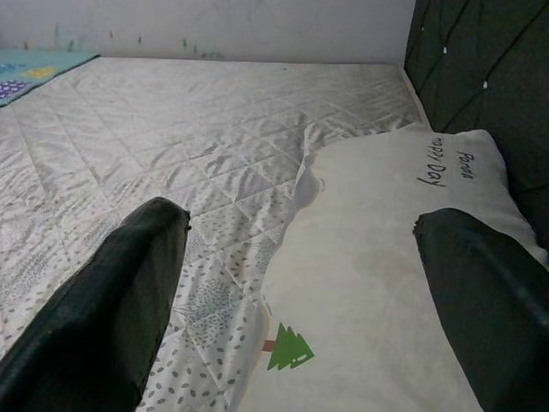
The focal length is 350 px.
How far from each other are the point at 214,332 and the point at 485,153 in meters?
0.460

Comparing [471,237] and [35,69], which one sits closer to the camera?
[471,237]

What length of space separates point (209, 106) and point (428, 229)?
99.5cm

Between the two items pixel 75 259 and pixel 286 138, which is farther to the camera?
pixel 286 138

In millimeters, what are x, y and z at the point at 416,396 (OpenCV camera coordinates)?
(99, 135, 247)

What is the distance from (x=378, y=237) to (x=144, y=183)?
526mm

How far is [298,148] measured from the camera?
825 mm

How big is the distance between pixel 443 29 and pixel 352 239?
765 millimetres

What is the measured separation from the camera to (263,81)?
117.2 cm

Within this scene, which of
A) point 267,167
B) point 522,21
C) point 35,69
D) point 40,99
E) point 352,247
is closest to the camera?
point 352,247

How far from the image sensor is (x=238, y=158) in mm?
791

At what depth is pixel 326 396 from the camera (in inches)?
10.47

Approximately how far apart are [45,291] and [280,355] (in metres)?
0.394

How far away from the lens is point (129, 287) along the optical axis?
2.52 inches

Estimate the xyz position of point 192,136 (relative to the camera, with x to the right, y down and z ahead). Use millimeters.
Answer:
(-206, -167, 874)

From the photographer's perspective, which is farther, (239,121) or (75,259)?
(239,121)

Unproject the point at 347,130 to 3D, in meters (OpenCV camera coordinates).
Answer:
(0.184, -0.185, 0.889)

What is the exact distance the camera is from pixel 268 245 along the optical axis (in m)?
0.582

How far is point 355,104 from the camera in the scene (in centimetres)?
101.2

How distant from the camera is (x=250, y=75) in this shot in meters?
1.221

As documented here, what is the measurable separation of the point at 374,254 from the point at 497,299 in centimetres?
27.6

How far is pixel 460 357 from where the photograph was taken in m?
0.083

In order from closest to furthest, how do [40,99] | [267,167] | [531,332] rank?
[531,332] < [267,167] < [40,99]
